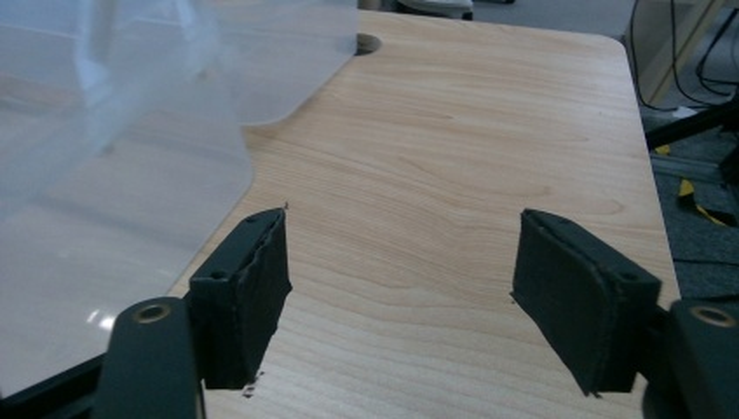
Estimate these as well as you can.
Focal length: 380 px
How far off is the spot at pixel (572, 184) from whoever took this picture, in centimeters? Roughly 24.1 centimeters
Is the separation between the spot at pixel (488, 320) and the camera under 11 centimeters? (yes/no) No
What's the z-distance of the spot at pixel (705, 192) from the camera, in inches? Roughly 41.4 inches
